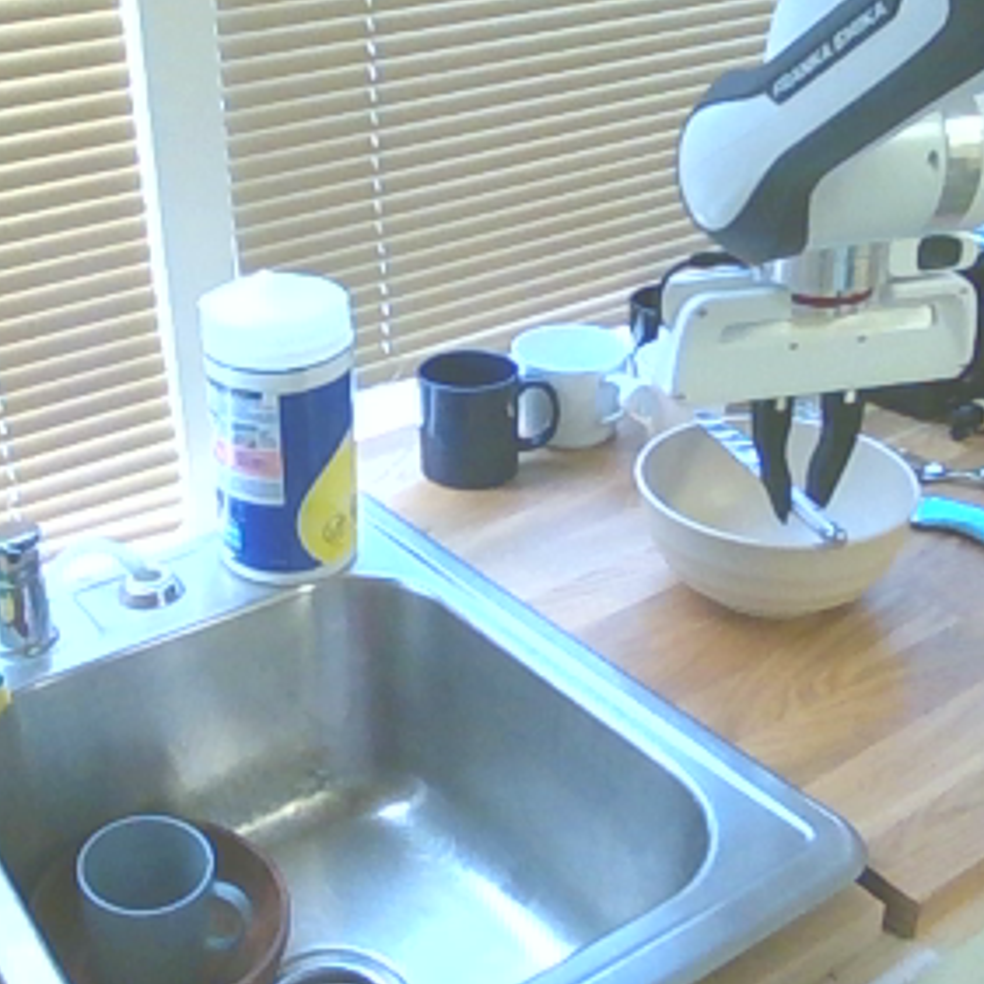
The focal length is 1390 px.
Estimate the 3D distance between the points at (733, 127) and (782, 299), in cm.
19.0
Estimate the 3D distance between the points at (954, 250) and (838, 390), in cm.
11.0
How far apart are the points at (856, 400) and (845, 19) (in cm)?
34.4
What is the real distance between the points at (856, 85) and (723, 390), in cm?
29.0
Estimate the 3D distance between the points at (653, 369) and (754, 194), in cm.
21.6
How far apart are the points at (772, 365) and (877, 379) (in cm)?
7.2
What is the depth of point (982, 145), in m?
0.686
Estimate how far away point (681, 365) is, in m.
0.846
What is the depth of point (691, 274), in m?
0.838
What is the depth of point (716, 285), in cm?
84.0
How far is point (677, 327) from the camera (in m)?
0.837
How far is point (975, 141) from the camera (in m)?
0.685
